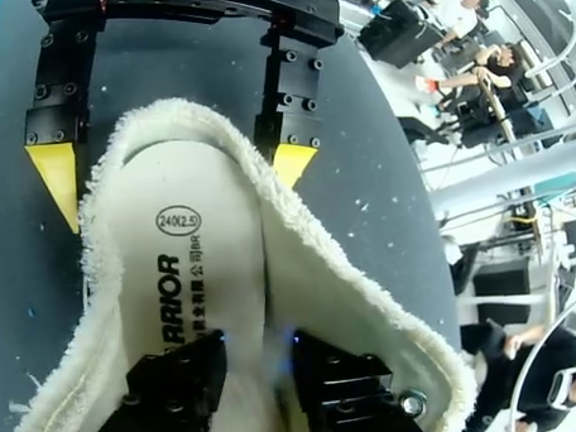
The distance between the lens and the spot at (205, 38) is 158 millimeters.
The distance between the lens and the spot at (260, 243) is 107 millimeters.
The distance between the lens and the spot at (70, 258) is 91 millimeters.
The distance between the lens and the spot at (254, 284) is 105 millimeters.
